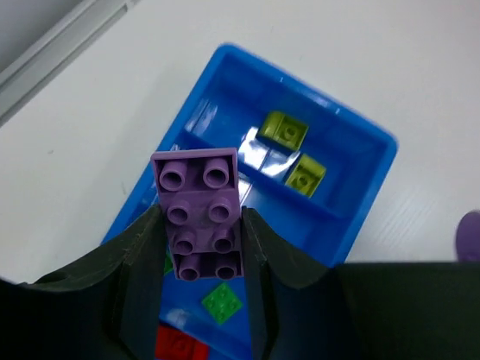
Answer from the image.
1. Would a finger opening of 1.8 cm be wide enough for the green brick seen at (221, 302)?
nope
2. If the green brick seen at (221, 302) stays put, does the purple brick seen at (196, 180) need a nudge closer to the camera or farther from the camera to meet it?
farther
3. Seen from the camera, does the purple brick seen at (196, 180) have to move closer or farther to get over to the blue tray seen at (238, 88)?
farther
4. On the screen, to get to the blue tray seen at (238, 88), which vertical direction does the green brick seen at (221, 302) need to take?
up
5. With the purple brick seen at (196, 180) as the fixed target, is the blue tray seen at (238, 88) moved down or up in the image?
down
